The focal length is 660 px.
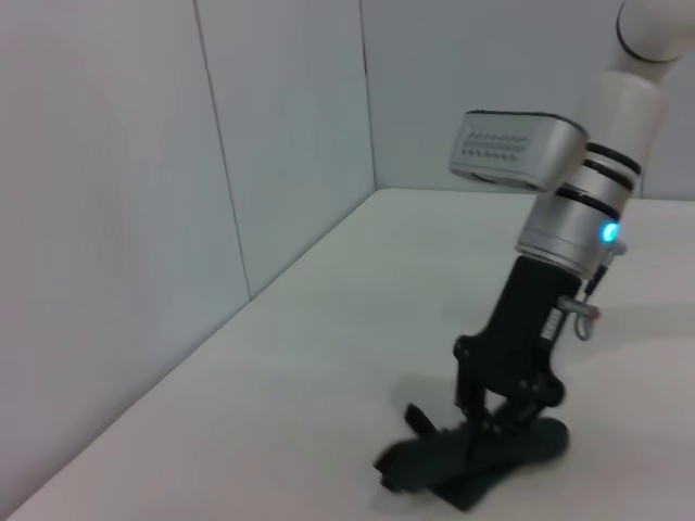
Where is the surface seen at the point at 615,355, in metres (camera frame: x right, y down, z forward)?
(0.250, 0.084, 0.608)

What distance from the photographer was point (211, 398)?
24.00 inches

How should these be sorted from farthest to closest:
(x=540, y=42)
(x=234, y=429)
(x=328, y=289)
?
(x=540, y=42) > (x=328, y=289) > (x=234, y=429)

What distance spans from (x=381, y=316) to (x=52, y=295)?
1.087 ft

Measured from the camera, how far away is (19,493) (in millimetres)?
519

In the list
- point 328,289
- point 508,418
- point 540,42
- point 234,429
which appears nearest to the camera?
point 508,418

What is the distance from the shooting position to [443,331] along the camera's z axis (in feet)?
2.208

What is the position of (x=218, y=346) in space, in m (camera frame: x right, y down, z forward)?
(-0.127, 0.087, 0.691)

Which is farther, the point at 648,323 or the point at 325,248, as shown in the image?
the point at 325,248

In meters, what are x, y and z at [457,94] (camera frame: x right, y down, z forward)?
(0.168, -0.242, 0.952)

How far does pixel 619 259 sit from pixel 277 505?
0.503 m

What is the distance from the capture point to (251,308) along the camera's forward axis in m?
0.758

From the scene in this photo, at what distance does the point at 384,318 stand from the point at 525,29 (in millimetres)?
444

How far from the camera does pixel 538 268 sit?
1.498 feet

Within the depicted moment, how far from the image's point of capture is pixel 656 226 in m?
0.847

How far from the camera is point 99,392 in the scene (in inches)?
22.93

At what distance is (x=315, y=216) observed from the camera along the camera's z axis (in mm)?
899

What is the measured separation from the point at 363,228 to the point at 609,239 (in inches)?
19.74

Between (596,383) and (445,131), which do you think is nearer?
(596,383)

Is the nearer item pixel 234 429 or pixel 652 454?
pixel 652 454

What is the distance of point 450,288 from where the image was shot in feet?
2.477

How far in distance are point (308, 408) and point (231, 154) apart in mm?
288

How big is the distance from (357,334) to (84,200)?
0.970 feet
